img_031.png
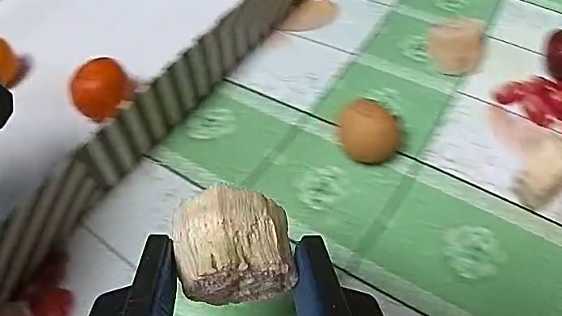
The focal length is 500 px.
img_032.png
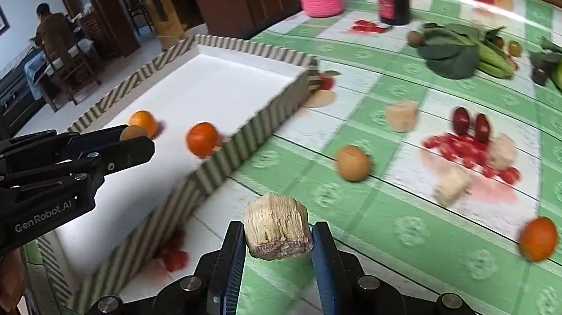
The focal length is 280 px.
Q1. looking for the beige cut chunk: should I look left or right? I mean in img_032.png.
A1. right

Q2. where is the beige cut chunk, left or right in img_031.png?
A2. right

